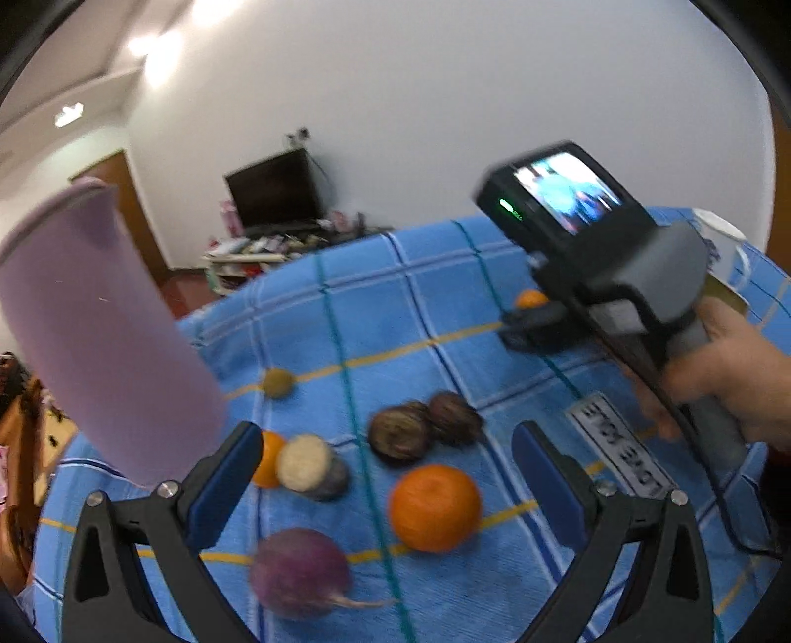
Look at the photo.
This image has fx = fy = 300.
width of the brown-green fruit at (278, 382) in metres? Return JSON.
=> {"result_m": 0.027}
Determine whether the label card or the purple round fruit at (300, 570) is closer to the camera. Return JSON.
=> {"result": "purple round fruit"}
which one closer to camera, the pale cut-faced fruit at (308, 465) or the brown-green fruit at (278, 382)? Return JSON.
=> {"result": "pale cut-faced fruit"}
